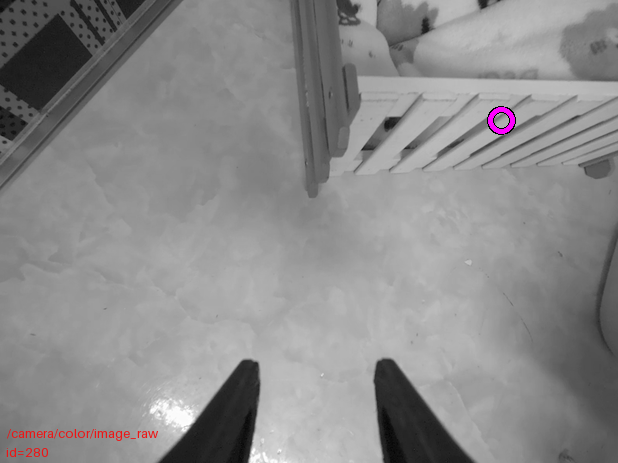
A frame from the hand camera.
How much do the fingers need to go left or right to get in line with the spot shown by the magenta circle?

11.3 cm to the right

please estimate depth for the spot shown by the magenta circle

15.8 cm

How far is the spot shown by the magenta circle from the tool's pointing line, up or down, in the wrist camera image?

7.1 cm up

